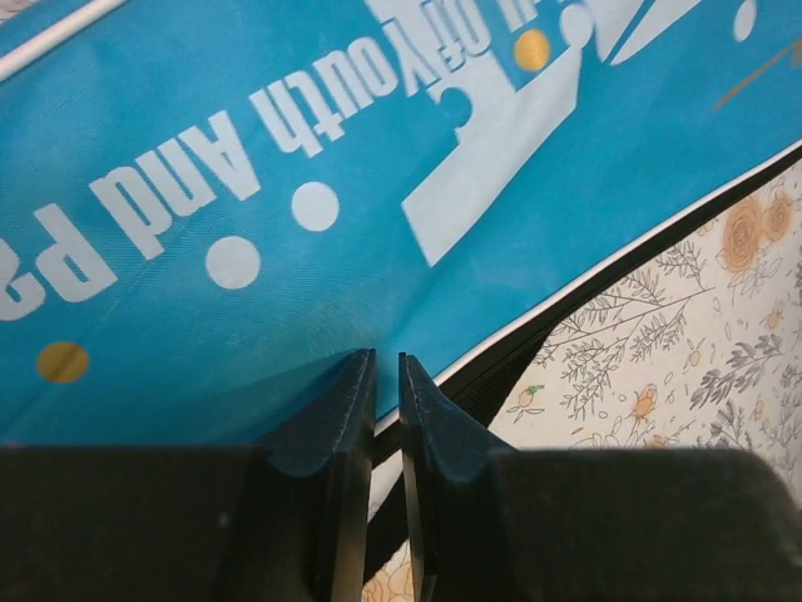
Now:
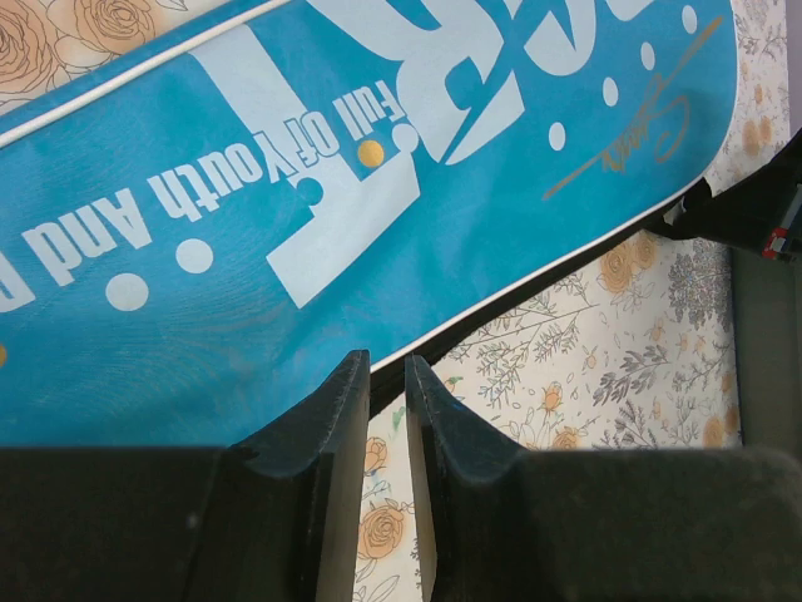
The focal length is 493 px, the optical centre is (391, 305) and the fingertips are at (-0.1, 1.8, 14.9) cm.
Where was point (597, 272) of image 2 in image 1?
[717, 248]
